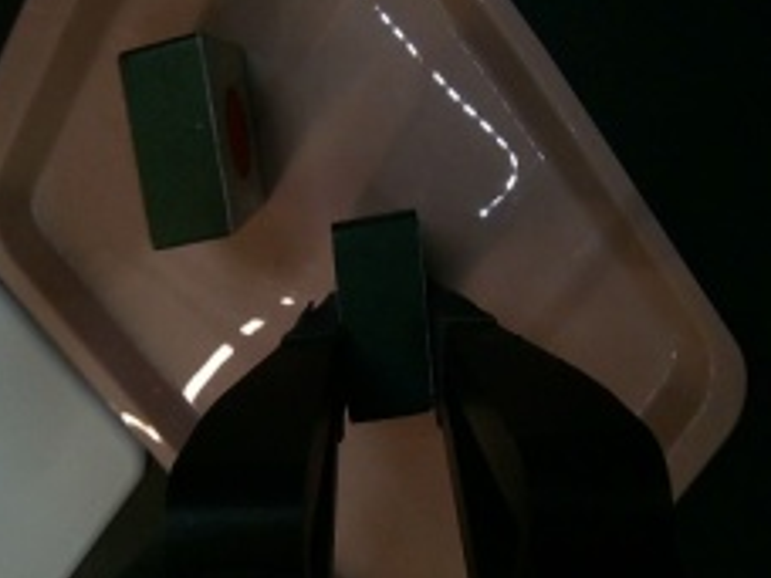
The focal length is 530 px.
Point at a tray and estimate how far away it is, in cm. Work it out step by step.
Pixel: (390, 69)
Endpoints: (94, 385), (546, 58)
Span in pixels = sqrt((546 - 94)^2 + (385 - 58)^2) = 558 px
Actual span: about 15.3 cm
Depth = focal length * actual span / span in pixels = 530 * 15.3 / 558 = 14.5 cm
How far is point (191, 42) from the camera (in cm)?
12.0
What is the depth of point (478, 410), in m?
0.09
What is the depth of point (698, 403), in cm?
16.3
